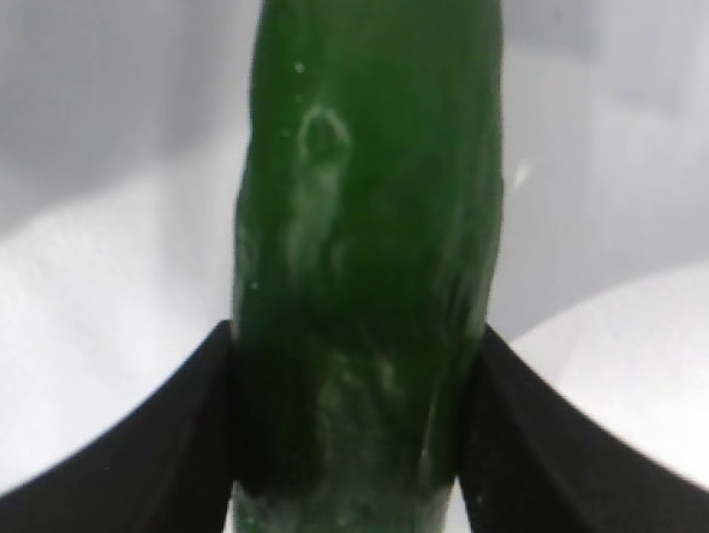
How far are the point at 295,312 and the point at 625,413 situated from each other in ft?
0.275

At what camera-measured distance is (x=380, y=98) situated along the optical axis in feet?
0.238

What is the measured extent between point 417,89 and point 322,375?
4.3 cm

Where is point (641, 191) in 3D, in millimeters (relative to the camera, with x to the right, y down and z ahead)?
(51, -13, 105)

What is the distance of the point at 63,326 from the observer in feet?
0.530

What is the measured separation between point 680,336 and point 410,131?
77 mm

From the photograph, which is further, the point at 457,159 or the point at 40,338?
the point at 40,338

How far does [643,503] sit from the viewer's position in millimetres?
63

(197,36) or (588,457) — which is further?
(197,36)

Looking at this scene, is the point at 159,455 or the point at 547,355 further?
the point at 547,355

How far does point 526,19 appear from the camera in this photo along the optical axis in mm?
95

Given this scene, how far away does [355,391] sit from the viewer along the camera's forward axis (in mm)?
89

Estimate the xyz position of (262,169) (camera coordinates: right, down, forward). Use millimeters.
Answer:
(-13, -13, 80)

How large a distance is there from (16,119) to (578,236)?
0.405ft

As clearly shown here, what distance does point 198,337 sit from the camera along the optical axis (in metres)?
0.150

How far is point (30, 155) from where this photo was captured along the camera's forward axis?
0.446ft

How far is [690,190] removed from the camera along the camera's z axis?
103 mm
